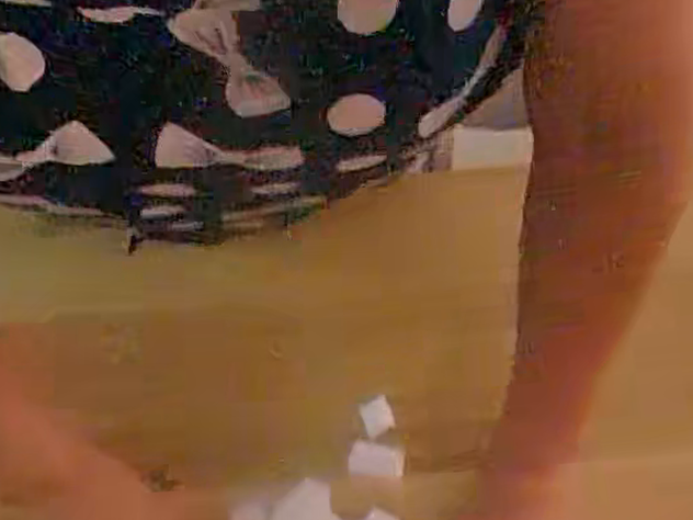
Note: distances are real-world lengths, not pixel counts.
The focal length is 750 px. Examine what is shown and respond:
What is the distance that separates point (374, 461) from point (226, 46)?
0.346 meters

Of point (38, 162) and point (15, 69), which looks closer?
point (15, 69)

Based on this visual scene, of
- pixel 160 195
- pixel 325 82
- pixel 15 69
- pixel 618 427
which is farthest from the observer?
pixel 618 427

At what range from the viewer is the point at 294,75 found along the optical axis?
11.42 inches

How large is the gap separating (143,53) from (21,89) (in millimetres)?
45

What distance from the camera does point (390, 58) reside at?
288mm

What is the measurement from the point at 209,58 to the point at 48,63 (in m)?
0.056

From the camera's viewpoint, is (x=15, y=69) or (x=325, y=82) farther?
(x=325, y=82)

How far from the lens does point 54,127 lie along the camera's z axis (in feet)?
0.940

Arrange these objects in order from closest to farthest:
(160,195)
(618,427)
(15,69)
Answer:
(15,69) → (160,195) → (618,427)

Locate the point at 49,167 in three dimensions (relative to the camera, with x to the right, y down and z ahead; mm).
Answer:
(-118, -37, 301)

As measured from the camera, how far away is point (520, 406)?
17.07 inches

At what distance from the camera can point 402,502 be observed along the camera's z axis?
0.525 meters

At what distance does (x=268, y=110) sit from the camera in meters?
0.301

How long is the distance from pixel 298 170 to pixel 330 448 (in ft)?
0.883

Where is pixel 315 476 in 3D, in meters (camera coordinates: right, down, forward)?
(-0.022, 0.155, 0.540)

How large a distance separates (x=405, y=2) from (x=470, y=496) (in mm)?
354

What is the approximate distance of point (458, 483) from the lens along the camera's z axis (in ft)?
1.694

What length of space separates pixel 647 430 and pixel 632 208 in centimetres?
20.4

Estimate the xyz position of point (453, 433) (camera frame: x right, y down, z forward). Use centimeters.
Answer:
(7.5, 12.1, 52.5)

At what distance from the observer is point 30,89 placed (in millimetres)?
273

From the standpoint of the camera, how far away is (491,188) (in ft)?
1.763

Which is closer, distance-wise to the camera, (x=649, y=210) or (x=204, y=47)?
(x=204, y=47)
